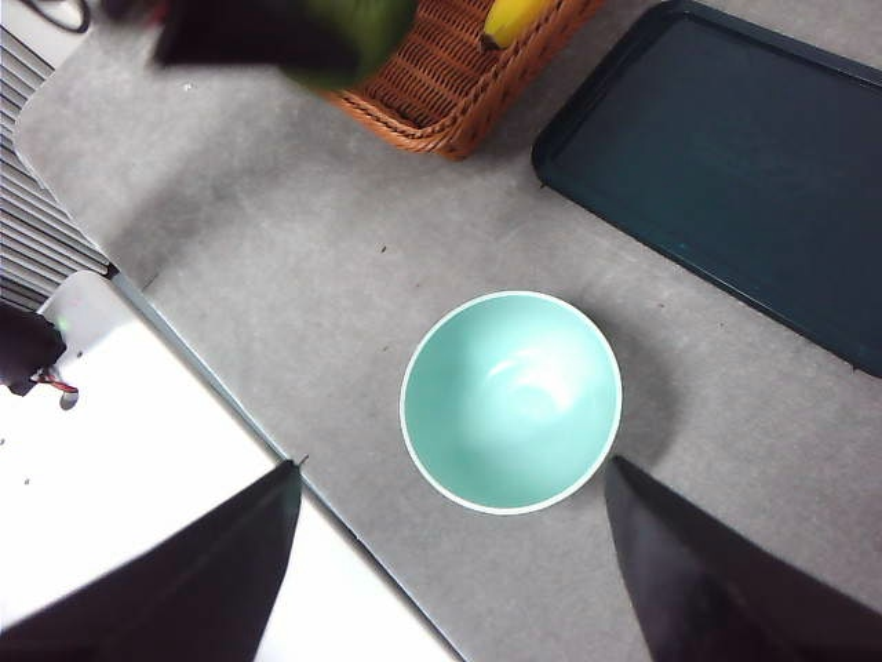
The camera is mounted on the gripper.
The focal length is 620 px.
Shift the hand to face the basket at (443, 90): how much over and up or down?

Left 0.007 meters, up 0.070 meters.

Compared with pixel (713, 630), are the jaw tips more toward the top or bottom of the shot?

Top.

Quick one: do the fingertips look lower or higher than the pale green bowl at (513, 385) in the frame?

Lower.

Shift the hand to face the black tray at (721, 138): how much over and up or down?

Right 0.170 meters, up 0.042 meters.

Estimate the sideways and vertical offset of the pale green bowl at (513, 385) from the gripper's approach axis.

Right 0.038 meters, down 0.099 meters.

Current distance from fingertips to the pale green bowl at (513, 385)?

0.263 meters.

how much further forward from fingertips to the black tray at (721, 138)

0.307 meters.

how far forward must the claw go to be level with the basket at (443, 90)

0.407 meters.

